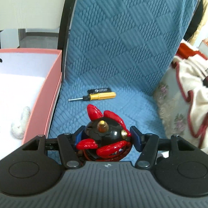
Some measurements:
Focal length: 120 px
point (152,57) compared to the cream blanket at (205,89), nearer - the cream blanket at (205,89)
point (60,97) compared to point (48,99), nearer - point (48,99)
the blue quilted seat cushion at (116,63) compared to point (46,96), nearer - point (46,96)
